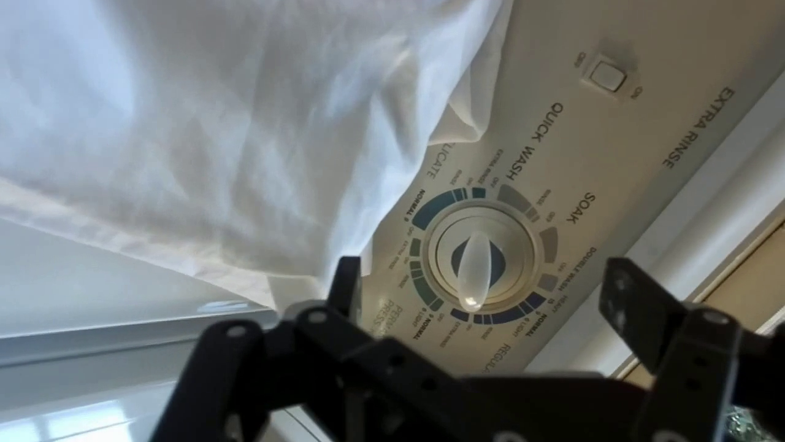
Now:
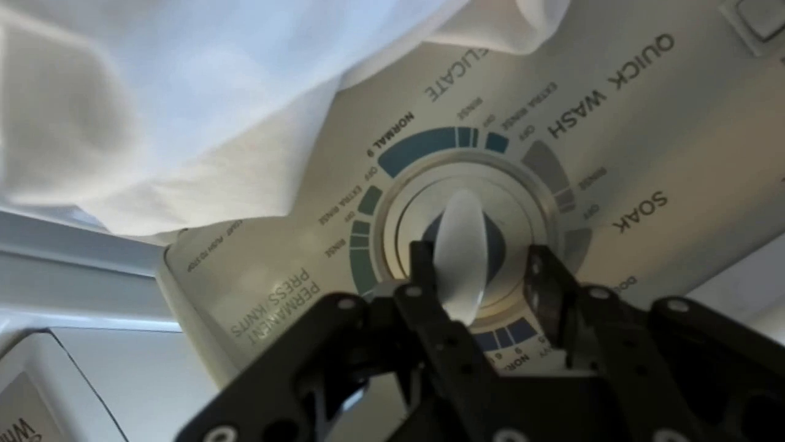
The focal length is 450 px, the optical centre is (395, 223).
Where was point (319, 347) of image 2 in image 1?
on the gripper
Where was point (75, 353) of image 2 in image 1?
hidden
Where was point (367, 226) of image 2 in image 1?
[418, 263]
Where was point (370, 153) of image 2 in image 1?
[406, 219]
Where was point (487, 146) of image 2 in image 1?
[473, 196]
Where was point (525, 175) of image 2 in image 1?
[502, 206]
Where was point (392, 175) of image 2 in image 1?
[423, 229]
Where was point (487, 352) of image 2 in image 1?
[518, 319]
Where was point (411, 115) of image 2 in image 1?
[423, 190]
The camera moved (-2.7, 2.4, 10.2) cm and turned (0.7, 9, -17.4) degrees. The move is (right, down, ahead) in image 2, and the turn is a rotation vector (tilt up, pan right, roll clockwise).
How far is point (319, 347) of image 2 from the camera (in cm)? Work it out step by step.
Match in image 1: it moves with the camera, so can't triangulate
Depth ≈ 10.1 cm
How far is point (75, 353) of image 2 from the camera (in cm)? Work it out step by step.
Match in image 1: hidden, so can't triangulate
Depth ≈ 25.5 cm
